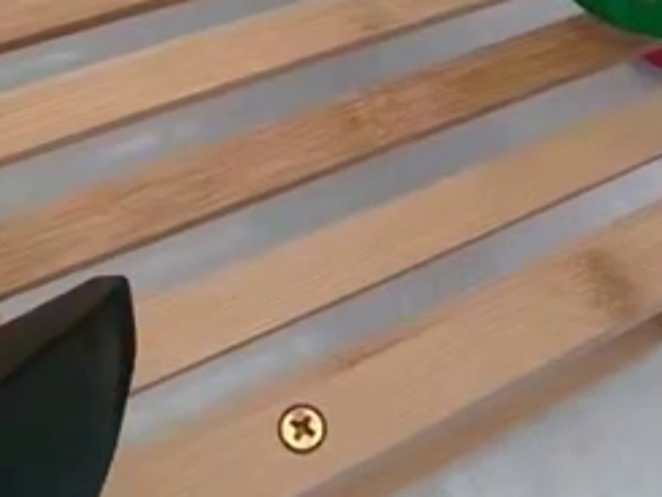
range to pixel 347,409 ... 169 millimeters
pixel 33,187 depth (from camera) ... 364 millimeters
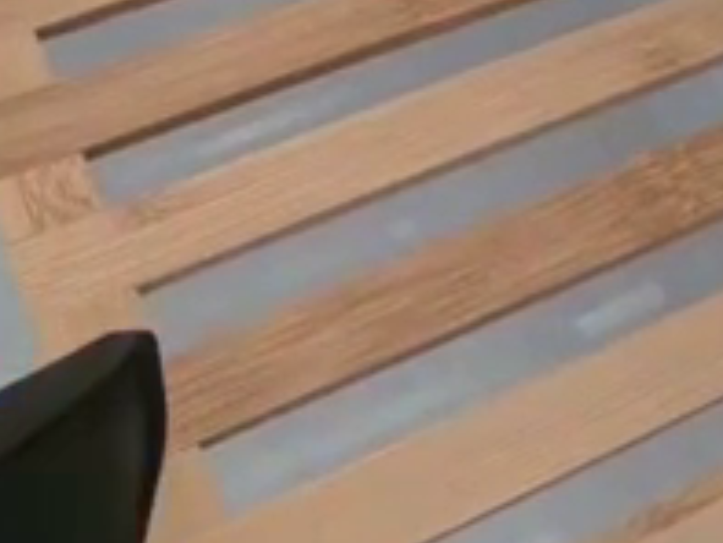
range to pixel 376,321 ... 187 millimeters
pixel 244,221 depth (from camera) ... 195 millimeters
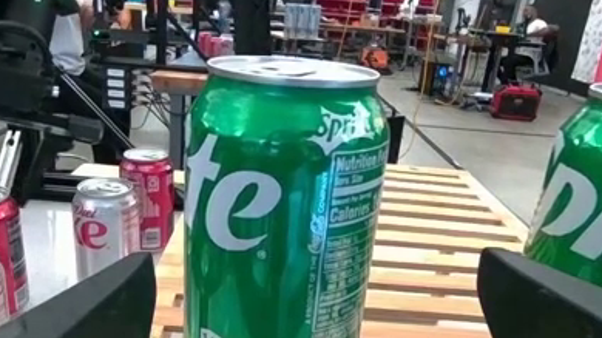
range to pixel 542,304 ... 88 millimeters
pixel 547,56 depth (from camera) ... 5270 millimeters
